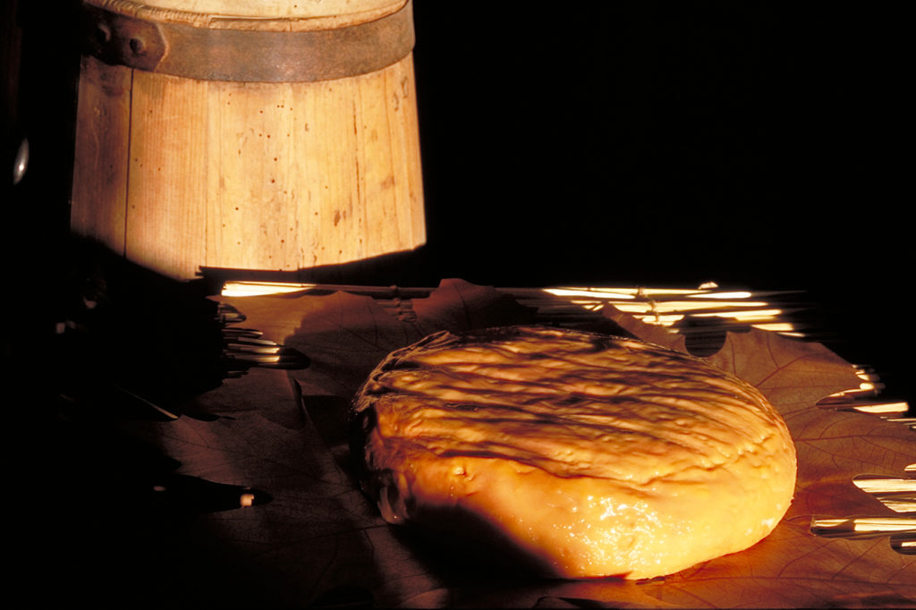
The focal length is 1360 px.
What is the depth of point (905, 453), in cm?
38.7
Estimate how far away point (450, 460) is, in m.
0.335
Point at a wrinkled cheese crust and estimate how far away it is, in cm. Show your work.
Pixel: (573, 448)
Edge pixels: (357, 415), (793, 481)
Size in pixels = √((793 - 357)² + (481 - 415)²) = 441 px
Actual size ≈ 11.2 cm
Depth = focal length × actual size / size in pixels = 1360 × 11.2 / 441 = 34.5 cm
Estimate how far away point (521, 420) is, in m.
0.350
